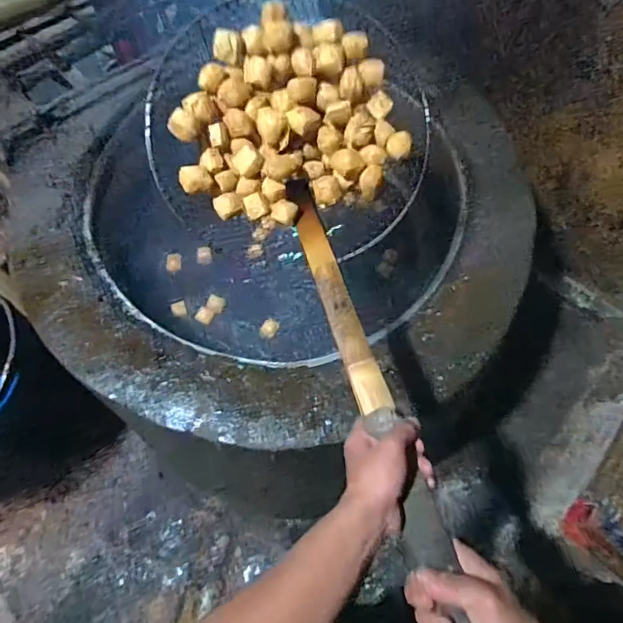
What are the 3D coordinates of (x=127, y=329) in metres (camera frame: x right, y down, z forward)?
(-0.326, 0.026, 0.857)

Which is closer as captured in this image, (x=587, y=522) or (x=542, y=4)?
(x=587, y=522)

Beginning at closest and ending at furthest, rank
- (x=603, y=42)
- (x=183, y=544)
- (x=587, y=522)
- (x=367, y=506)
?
(x=367, y=506), (x=587, y=522), (x=603, y=42), (x=183, y=544)

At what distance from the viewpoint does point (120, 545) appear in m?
1.312

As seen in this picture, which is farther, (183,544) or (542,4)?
(183,544)

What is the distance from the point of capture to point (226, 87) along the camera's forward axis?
0.609 meters

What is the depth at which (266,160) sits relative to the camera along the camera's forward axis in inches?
24.40

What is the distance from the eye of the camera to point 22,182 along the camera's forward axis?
979mm

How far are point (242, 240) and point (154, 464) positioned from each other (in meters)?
0.649

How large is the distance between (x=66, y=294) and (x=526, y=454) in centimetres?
117.0

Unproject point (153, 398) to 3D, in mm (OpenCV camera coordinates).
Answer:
(-259, 137, 812)

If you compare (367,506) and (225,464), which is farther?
(225,464)

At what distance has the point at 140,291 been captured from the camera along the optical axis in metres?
1.093

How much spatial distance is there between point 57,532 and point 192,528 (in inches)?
13.85

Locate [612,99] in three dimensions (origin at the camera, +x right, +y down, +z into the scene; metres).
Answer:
(0.755, -0.533, 1.117)

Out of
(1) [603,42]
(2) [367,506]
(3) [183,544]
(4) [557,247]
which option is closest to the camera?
(2) [367,506]

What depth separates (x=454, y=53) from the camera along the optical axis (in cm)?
128.3

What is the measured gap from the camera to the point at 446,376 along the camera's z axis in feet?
2.690

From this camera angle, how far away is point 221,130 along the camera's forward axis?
626 mm

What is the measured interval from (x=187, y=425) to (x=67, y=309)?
31.9 centimetres

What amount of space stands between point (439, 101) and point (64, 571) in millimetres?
1489

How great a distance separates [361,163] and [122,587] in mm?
1228

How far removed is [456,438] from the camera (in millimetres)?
1386
